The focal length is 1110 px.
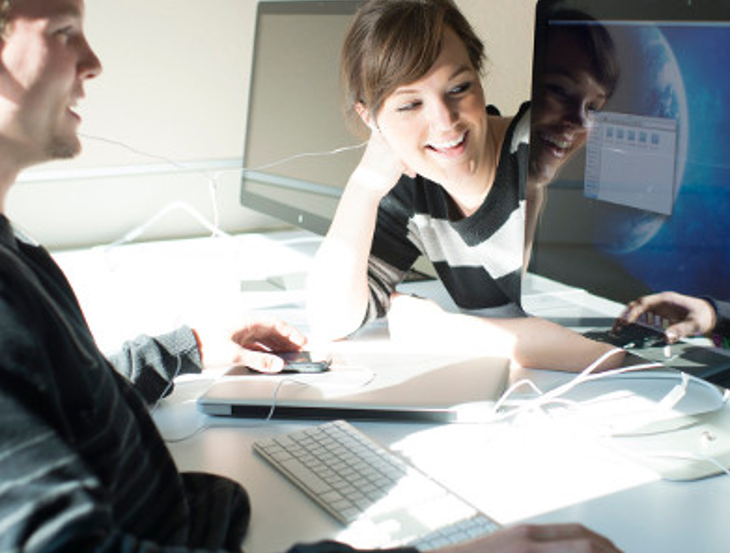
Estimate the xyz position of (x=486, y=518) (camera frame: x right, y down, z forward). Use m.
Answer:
(0.11, 0.23, 1.05)

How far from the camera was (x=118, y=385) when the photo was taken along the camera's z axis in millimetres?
1120

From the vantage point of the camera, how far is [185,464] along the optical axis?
126 cm

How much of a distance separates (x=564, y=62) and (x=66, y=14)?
59 cm

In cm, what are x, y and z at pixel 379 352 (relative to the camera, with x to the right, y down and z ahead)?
(2, 11, 161)

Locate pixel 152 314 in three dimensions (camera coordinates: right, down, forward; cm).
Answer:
(-35, 6, 181)

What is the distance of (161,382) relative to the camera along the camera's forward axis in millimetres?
1447

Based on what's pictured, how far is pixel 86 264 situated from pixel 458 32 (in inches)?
33.6

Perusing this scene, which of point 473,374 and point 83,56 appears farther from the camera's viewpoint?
point 473,374

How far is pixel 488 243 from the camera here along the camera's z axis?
1715 mm

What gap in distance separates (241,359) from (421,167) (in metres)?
0.46

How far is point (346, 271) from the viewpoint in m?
1.78

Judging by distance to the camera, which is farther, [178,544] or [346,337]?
[346,337]

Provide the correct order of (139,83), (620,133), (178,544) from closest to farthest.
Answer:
1. (178,544)
2. (620,133)
3. (139,83)

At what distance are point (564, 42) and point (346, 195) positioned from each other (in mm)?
596

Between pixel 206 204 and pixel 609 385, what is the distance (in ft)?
4.01

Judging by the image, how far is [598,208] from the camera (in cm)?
131

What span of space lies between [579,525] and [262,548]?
30 centimetres

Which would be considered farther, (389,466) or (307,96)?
(307,96)

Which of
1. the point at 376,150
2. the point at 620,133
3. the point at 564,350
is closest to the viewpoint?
the point at 620,133

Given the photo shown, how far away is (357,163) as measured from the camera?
1.90 m

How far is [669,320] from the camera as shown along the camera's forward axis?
1.24 m

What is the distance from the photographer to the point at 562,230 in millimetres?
1393
